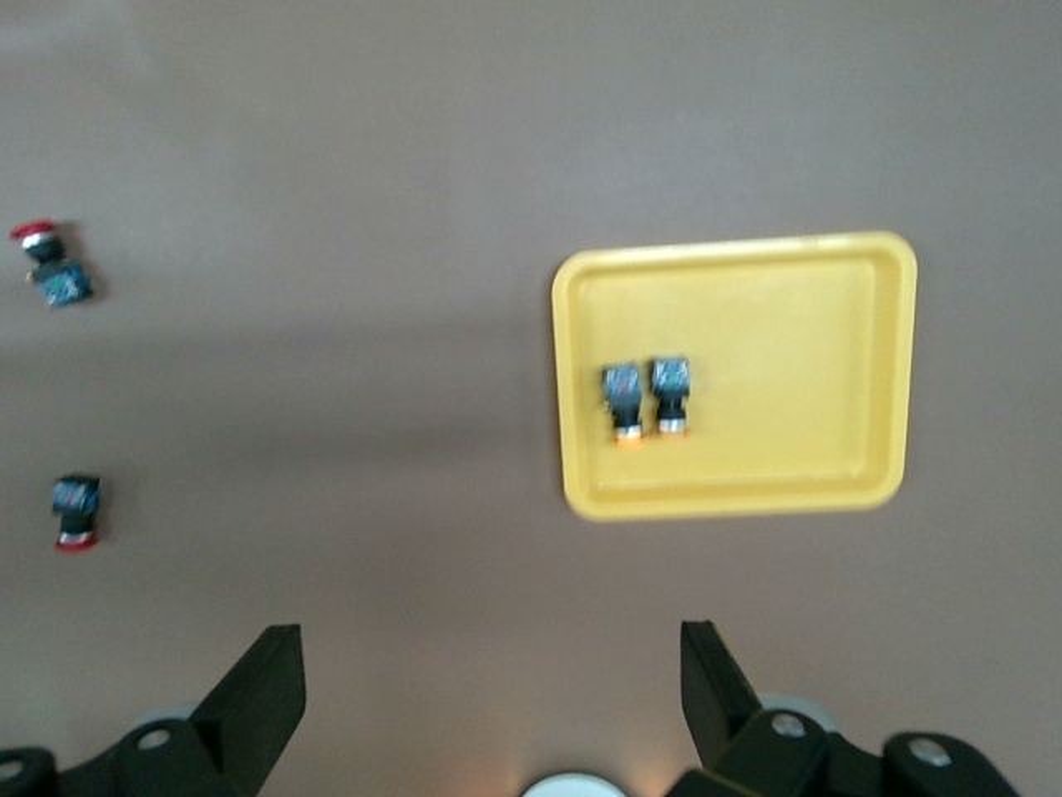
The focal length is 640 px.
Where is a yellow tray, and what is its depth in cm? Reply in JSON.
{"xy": [794, 327], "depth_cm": 62.6}
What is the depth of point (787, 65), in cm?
57.2
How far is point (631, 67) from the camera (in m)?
0.579
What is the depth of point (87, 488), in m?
0.681
